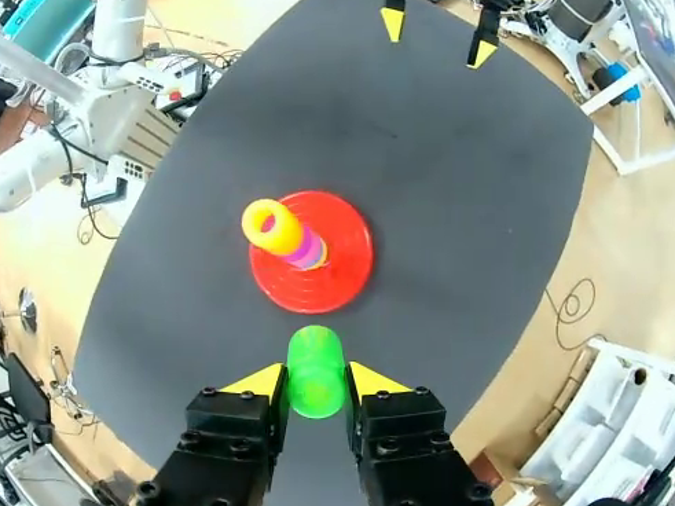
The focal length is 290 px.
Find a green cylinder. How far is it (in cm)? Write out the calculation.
Pixel: (316, 360)
Endpoints: (289, 373), (344, 370)
Size in pixels = √((344 − 289)² + (373 − 370)²) = 55 px
True size ≈ 2.3 cm
Depth = focal length × true size ÷ size in pixels = 290 × 2.3 ÷ 55 = 12.1 cm
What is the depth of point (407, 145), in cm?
40.3
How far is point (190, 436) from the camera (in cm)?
7.0
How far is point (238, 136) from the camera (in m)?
0.42
